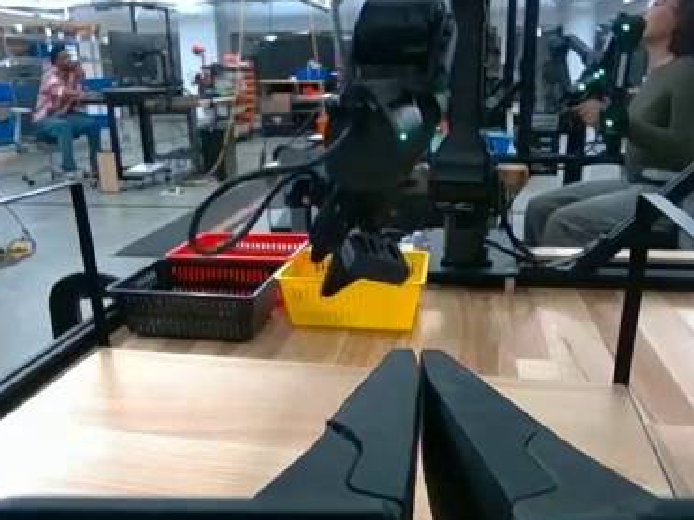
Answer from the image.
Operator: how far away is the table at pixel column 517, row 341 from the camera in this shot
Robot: That's 585 mm.
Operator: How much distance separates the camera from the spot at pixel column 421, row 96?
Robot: 461 mm.
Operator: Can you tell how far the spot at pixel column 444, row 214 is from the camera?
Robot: Estimated at 745 mm.
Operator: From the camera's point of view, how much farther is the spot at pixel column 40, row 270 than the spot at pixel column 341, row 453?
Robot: 3212 mm.
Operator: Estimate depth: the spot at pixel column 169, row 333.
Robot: About 619 mm.
